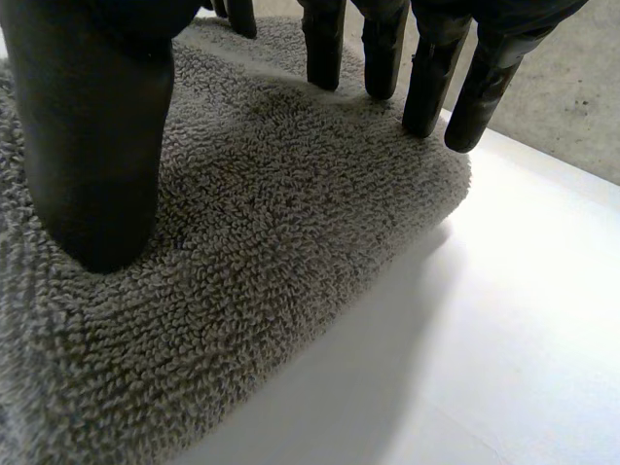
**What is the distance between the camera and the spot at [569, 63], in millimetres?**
505 millimetres

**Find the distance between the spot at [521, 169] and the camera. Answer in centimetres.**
42.5 centimetres

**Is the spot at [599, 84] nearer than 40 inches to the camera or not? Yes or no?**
Yes

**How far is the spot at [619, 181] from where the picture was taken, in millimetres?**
515 millimetres

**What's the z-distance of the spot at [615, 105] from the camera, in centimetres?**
49.3 centimetres

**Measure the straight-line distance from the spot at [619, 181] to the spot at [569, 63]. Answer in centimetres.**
17.2 centimetres

